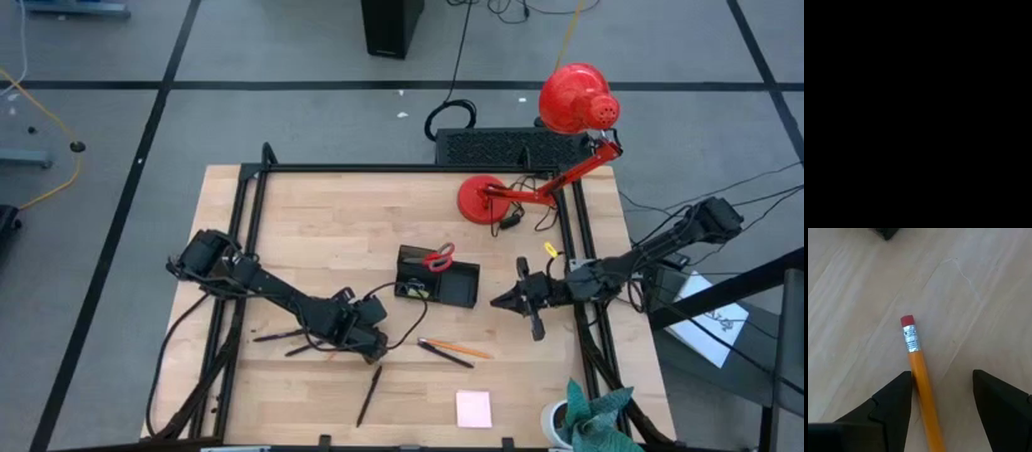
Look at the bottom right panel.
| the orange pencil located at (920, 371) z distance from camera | 0.086 metres |
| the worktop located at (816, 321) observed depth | 0.095 metres |
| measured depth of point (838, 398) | 0.093 metres |
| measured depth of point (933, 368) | 0.088 metres |
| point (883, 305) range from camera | 0.091 metres |
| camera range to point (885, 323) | 0.091 metres |
